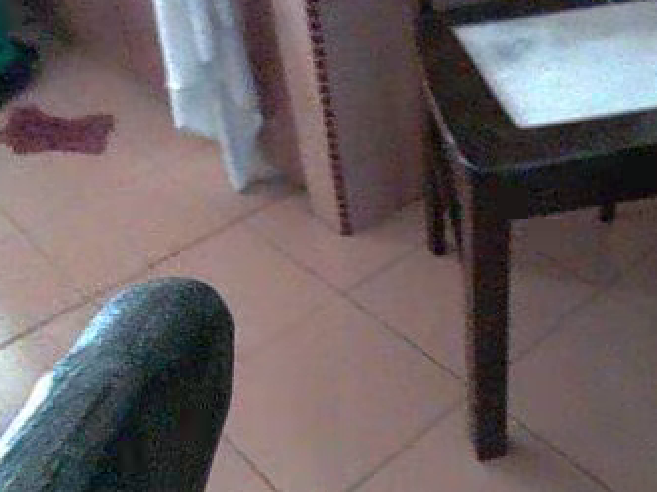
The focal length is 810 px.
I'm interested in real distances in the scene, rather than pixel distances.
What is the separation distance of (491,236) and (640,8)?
37.7cm

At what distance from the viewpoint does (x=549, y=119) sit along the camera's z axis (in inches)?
29.50

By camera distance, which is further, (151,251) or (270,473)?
(151,251)

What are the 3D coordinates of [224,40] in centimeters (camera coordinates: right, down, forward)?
(-14.9, -30.2, 122.5)

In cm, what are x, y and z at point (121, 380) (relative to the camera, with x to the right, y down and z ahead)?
(-1.9, 1.2, 7.6)

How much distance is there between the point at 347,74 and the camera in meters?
1.156

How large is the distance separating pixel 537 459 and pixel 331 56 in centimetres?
60.6

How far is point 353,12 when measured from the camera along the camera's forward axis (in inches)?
43.53

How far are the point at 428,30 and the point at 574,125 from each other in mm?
257

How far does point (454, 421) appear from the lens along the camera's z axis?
3.284 ft

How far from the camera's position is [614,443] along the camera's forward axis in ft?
3.076

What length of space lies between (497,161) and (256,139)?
0.795m

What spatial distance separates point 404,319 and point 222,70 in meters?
0.470

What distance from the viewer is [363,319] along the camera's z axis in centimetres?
116.9

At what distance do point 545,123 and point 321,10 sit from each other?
0.442 m

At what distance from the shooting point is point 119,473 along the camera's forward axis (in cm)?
7.0

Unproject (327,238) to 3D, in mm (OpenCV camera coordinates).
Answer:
(1, -12, 1327)

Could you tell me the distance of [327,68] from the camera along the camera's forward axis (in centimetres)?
113.5

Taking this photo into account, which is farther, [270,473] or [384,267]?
[384,267]

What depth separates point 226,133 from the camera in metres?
1.363
